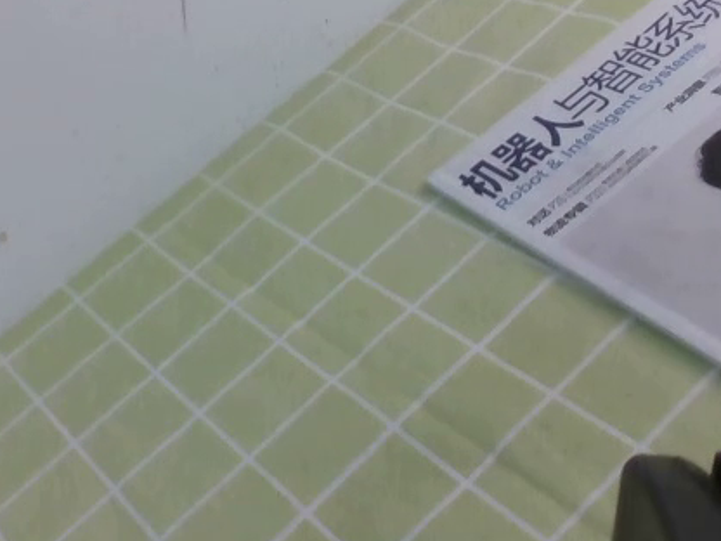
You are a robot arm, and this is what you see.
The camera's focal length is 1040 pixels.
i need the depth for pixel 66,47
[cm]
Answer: about 51.9 cm
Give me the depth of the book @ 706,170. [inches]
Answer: about 18.4 in
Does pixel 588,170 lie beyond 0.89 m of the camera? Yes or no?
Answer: no
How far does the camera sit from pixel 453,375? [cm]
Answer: about 43.7 cm
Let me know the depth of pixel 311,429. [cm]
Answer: about 44.2 cm
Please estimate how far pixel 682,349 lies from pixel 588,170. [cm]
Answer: about 11.3 cm
